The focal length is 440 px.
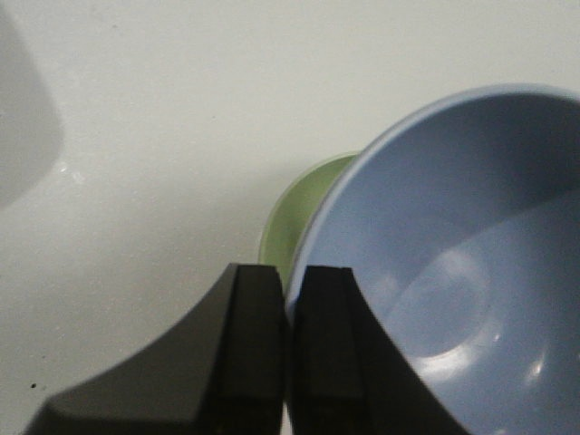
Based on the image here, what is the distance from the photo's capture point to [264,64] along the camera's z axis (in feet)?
1.093

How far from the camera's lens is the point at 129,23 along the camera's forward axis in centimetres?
32.6

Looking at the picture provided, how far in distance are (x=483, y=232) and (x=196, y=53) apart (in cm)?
24.5

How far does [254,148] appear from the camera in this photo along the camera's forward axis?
0.319 m

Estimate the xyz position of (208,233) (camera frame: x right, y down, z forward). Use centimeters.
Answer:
(-5.6, 2.4, 30.3)

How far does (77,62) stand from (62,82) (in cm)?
1.7

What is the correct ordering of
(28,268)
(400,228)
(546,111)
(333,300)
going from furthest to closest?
(28,268) → (400,228) → (546,111) → (333,300)

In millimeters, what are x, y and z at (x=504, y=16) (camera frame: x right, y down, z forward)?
(175, -148, 368)

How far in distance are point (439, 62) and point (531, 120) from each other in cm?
23.1

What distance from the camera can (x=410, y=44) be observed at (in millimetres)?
352

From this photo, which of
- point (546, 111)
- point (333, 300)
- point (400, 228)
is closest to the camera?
point (333, 300)

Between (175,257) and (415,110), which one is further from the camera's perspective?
(415,110)

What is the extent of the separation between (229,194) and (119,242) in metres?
0.079

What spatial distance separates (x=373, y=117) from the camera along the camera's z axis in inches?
13.22

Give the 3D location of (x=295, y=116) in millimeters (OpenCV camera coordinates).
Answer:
(4, -60, 328)

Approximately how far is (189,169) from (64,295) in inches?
4.44

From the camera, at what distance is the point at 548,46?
14.48 inches

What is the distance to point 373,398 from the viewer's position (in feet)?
0.231

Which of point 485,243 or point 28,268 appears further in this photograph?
point 28,268

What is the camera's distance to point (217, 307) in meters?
0.092

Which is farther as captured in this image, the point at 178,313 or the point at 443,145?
the point at 178,313

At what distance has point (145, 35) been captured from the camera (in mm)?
326

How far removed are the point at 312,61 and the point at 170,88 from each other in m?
0.107
